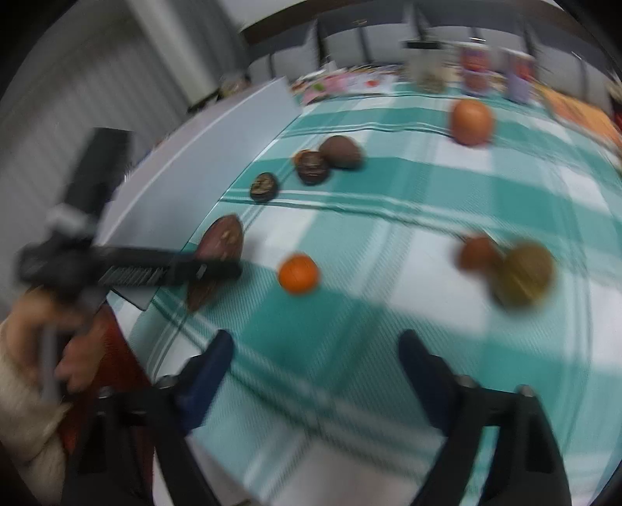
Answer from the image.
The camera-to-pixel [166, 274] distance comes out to 12.0 cm.
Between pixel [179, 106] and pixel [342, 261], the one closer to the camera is pixel [342, 261].
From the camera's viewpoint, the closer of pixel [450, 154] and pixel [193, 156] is pixel [450, 154].
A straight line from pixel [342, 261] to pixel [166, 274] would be 13.1 cm long.
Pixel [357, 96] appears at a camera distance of 42.2 cm.
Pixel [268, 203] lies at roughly 28.0 cm from the camera.
